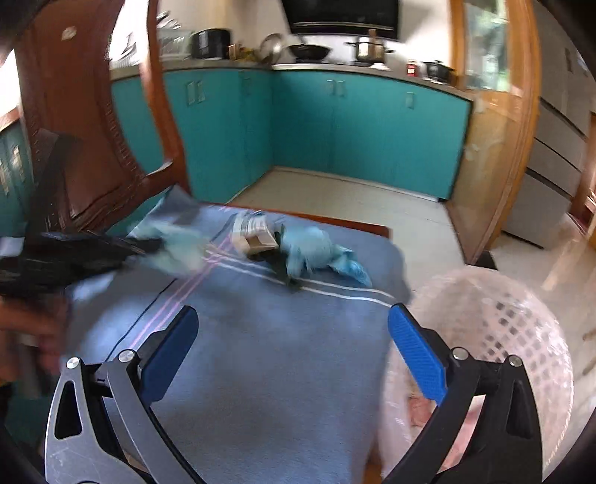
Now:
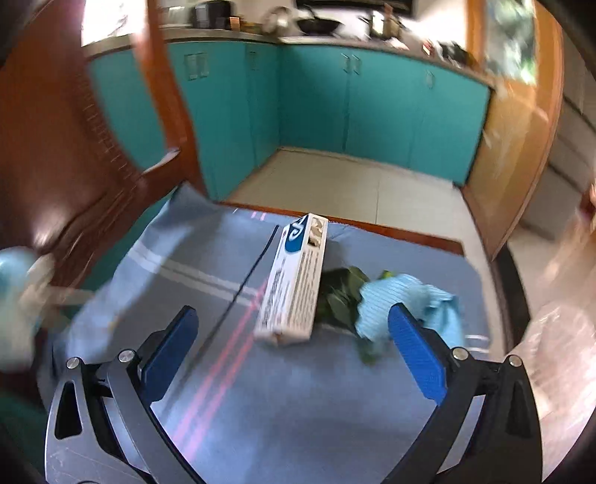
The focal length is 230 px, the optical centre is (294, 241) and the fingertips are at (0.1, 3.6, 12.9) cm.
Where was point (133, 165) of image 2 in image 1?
[141, 169]
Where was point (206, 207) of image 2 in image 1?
[190, 204]
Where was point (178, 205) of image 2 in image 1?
[170, 201]
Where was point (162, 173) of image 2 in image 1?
[160, 176]
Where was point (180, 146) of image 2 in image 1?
[173, 158]
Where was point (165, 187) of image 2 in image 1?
[161, 186]
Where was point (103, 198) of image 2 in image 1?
[119, 187]
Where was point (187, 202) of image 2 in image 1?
[176, 199]
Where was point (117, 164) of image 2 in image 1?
[130, 167]
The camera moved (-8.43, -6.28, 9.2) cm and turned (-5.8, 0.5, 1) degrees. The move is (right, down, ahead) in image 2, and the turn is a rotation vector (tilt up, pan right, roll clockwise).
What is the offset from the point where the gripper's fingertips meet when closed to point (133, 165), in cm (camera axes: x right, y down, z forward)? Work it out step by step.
In image 1: (141, 169)
Lens distortion: too large to triangulate
Estimated depth ≈ 20.2 cm
Right of the camera ≈ -18.2 cm
Down from the camera ≈ -8.6 cm
From the fingertips = (right, down, depth) − fingertips = (-18.2, -8.6, 20.2) − (0.1, 3.6, 12.9) = (-18.3, -12.2, 7.3) cm
Would closing now pinch that exact spot? no
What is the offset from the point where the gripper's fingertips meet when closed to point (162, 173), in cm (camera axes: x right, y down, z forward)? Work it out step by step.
In image 1: (160, 176)
Lens distortion: too large to triangulate
Estimated depth ≈ 24.7 cm
Right of the camera ≈ -16.7 cm
Down from the camera ≈ -8.6 cm
From the fingertips = (right, down, depth) − fingertips = (-16.7, -8.6, 24.7) − (0.1, 3.6, 12.9) = (-16.8, -12.2, 11.8) cm
Would closing now pinch that exact spot? no
